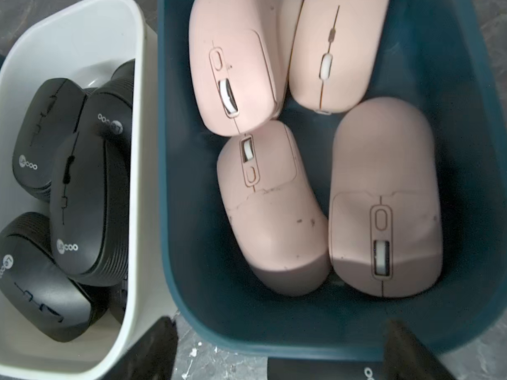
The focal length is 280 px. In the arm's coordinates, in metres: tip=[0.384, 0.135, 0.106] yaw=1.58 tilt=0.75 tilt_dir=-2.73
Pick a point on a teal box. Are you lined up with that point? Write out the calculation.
Teal box: at (493, 180)
Where the gripper would land, going straight down: (329, 289)
Offset right in the image ≈ 0.075 m
Offset up in the image ≈ 0.050 m
Image right, in the arm's axes = (cos(yaw), sin(yaw)) = (cos(1.58), sin(1.58)) = (-0.009, 1.000)
Image up, in the arm's axes = (-sin(yaw), cos(yaw)) = (-1.000, -0.009)
Move = offset right × image right + offset up × image up = 0.075 × (-0.009, 1.000) + 0.050 × (-1.000, -0.009) = (-0.051, 0.075) m
New position = tip + move = (0.384, 0.135) + (-0.051, 0.075) = (0.333, 0.210) m
Length of the move = √((-0.051)² + 0.075²) = 0.091 m
Lined up (within 0.02 m)? 0.091 ≥ 0.02, so no
